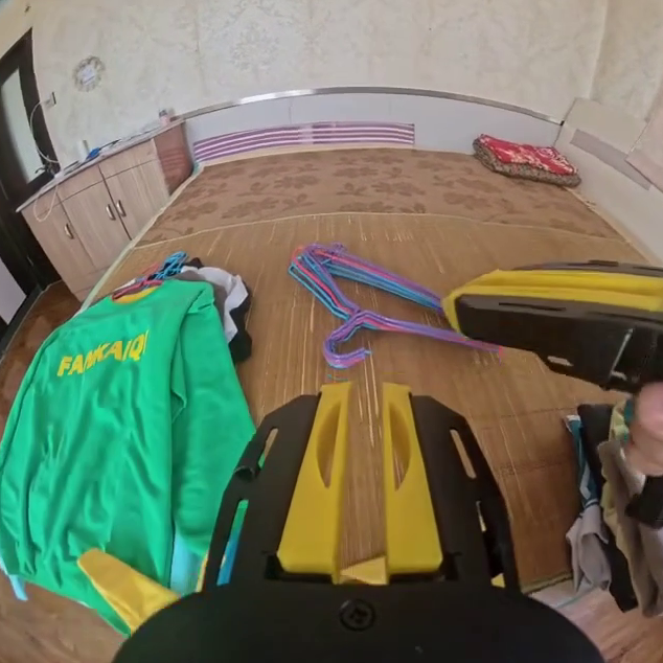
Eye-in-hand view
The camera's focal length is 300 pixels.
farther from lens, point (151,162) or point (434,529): Point (151,162).
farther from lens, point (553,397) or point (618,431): Point (553,397).
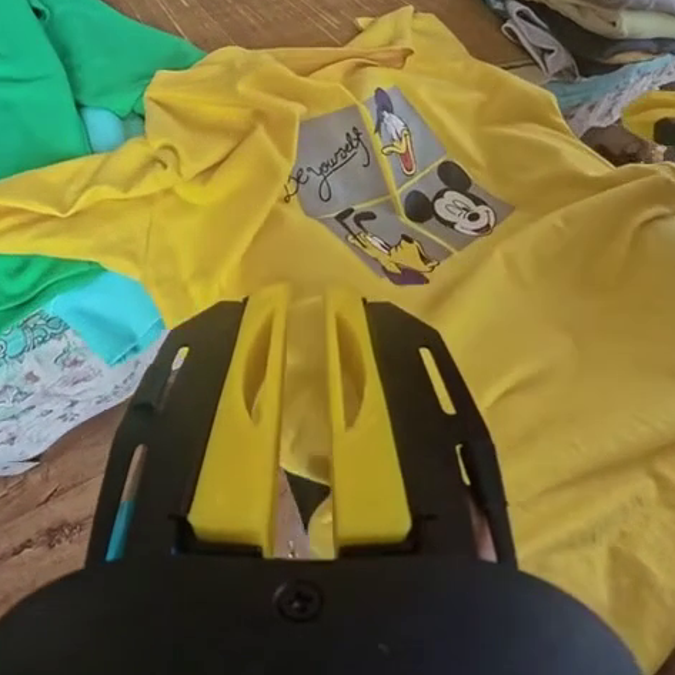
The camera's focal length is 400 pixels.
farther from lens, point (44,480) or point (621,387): Point (44,480).
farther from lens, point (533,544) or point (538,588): Point (533,544).
